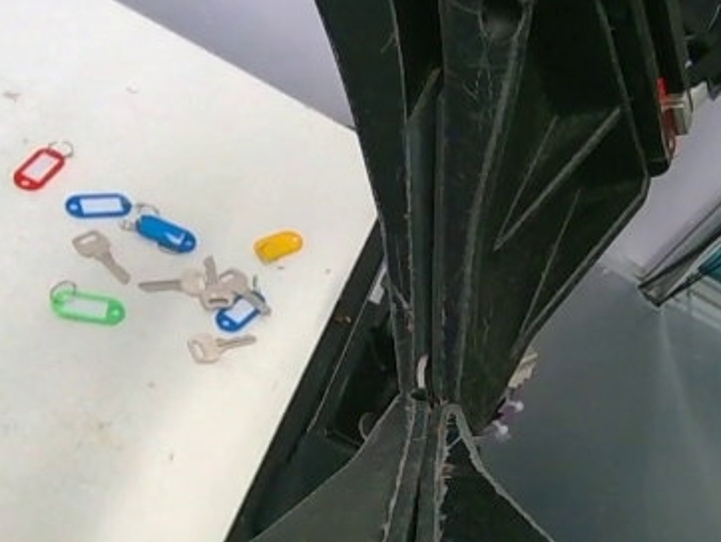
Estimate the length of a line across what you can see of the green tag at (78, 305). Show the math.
Physical size ≈ 5.1 cm
Edges: (50, 301), (124, 313)
Size in the image = √((124 − 50)² + (313 − 301)²) = 75 px
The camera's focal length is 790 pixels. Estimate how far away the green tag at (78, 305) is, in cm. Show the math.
Distance = focal length × physical size ÷ size in the image = 790 × 5.1 ÷ 75 = 53.7 cm
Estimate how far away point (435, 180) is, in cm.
15.6
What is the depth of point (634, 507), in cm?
70.0
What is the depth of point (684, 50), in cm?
18.4
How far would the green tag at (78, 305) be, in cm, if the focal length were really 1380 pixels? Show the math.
Distance = focal length × physical size ÷ size in the image = 1380 × 5.1 ÷ 75 = 93.8 cm
